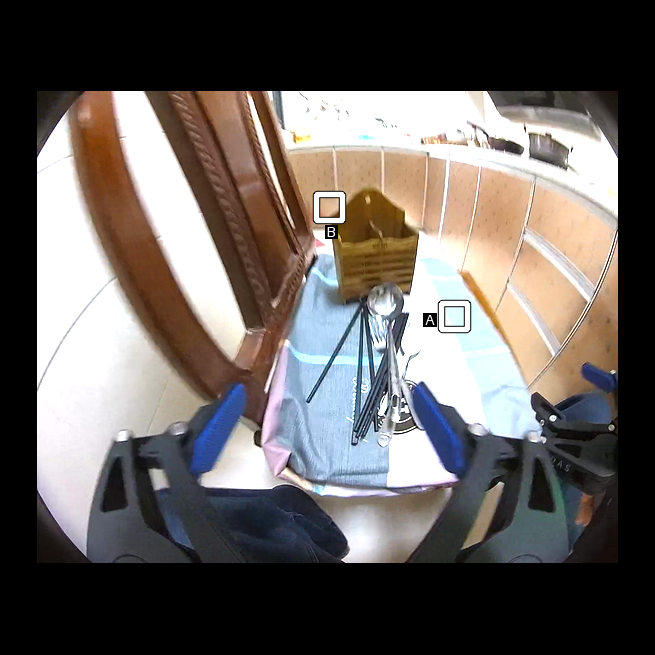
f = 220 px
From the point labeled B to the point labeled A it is 165.4cm.
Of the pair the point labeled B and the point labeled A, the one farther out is the point labeled B.
